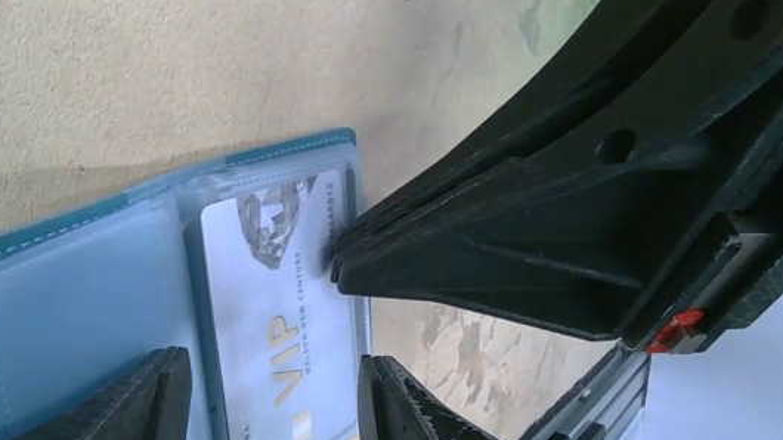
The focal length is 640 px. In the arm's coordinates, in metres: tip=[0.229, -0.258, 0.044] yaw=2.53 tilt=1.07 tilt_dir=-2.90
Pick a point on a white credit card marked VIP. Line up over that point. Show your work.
White credit card marked VIP: pixel (281, 309)
Spot straight below the gripper: (207, 348)
Error right in the image ≈ 0.024 m
Error up in the image ≈ 0.007 m
Image right, in the arm's axes = (cos(yaw), sin(yaw)) = (cos(2.53), sin(2.53)) = (-0.819, 0.574)
Image up, in the arm's axes = (-sin(yaw), cos(yaw)) = (-0.574, -0.819)
Move = error right × image right + error up × image up = 0.024 × (-0.819, 0.574) + 0.007 × (-0.574, -0.819) = (-0.024, 0.008) m
Goal = tip + move = (0.229, -0.258) + (-0.024, 0.008) = (0.205, -0.250) m
Length of the move = √((-0.024)² + 0.008²) = 0.025 m
Lined up before moving (within 0.02 m)? 0.025 ≥ 0.02, so no
